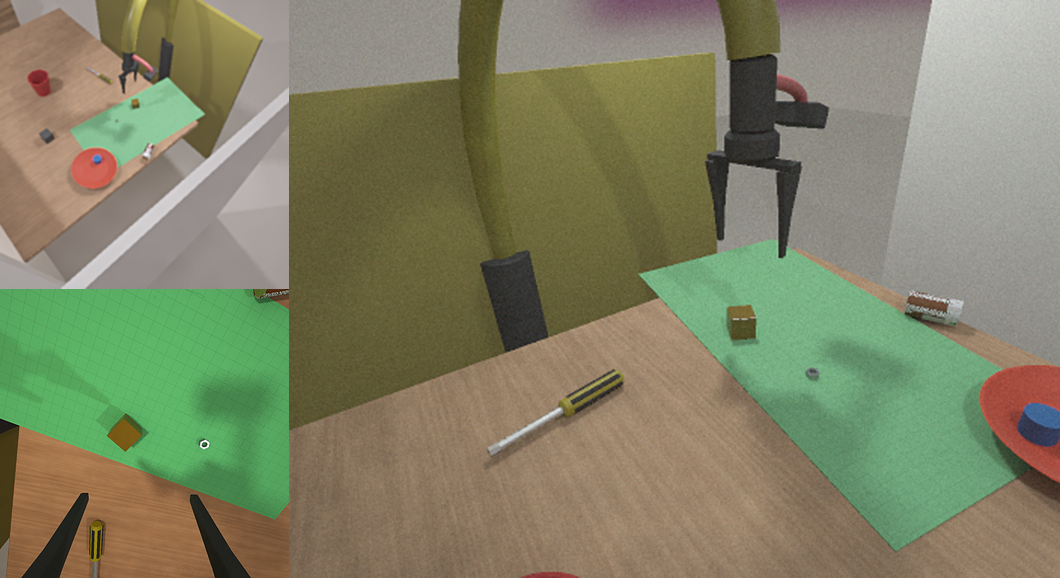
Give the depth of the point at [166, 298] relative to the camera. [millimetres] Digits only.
205
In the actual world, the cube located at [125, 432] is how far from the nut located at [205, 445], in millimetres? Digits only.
120
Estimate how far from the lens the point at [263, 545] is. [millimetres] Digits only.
333
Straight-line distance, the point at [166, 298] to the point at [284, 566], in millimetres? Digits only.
509
